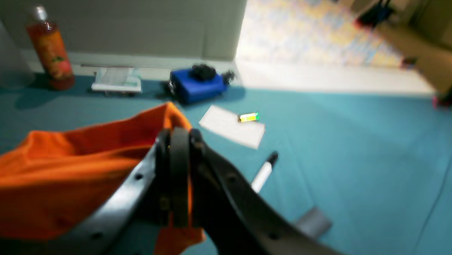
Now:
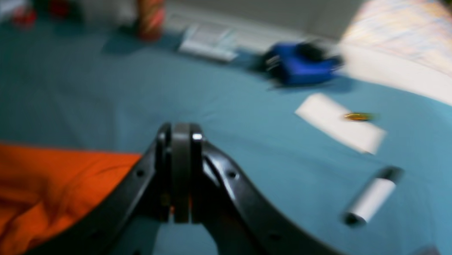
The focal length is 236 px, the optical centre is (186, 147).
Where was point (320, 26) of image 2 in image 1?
[211, 50]
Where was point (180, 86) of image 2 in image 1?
[93, 123]
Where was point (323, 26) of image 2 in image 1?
[213, 49]
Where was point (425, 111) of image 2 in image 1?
[304, 101]
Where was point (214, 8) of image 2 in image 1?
[119, 51]
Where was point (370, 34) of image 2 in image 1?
[257, 48]
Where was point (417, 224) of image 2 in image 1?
[303, 193]
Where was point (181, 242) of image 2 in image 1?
out of view
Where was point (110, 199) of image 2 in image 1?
on the gripper
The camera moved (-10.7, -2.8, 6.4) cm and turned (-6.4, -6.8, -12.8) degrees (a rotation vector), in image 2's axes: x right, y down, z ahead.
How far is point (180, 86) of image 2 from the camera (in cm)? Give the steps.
In image 1: (93, 123)
Lens distortion: small
Without the rotation = (93, 123) rotated by (6.4, 6.8, 12.8) degrees = (133, 81)
Parallax in x = 133 - 180 = -47 px
Pixels from centre = 133 - 186 = -53 px
Depth = (focal length · move right - pixels from centre · move ahead) / parallax = (236 · (-10.7) - (-53) · 6.4) / (-47) = (-2525.2 - (-339.2)) / (-47) = -2186 / (-47) = 46.5 cm
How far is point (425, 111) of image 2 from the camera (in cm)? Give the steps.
In image 1: (304, 101)
Lens distortion: too large to triangulate
Estimated depth ≈ 49.2 cm
